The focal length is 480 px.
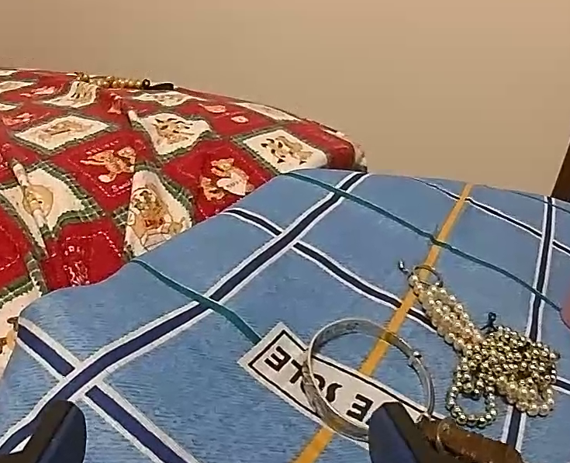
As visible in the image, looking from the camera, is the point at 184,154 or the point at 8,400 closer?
the point at 8,400

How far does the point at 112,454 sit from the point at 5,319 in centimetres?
11.7

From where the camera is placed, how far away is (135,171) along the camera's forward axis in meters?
0.344

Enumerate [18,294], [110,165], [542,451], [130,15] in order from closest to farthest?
[542,451], [18,294], [110,165], [130,15]

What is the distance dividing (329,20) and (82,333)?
133.3cm

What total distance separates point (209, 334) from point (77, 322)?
2.29 inches

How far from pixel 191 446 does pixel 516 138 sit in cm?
136.4

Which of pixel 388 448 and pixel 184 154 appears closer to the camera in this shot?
pixel 388 448

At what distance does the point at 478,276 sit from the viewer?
295 mm

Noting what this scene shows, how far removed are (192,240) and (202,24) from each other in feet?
4.536

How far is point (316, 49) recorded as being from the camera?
4.486 ft

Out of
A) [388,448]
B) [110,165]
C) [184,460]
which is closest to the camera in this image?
[388,448]

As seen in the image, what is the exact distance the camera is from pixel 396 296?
0.270 m

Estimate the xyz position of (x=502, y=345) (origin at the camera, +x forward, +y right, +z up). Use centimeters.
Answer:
(22.8, 11.6, -5.6)

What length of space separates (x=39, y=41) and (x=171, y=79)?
67.6 cm

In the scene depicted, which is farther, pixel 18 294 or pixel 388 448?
pixel 18 294

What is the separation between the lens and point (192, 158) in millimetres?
388

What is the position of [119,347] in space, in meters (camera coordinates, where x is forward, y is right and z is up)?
(0.176, -0.065, -0.045)

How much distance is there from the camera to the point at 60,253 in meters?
0.259

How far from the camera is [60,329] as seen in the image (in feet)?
0.576

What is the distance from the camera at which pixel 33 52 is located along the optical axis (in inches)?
67.99

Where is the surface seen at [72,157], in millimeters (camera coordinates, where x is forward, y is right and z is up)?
(358, -170, 63)

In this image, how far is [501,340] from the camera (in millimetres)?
232
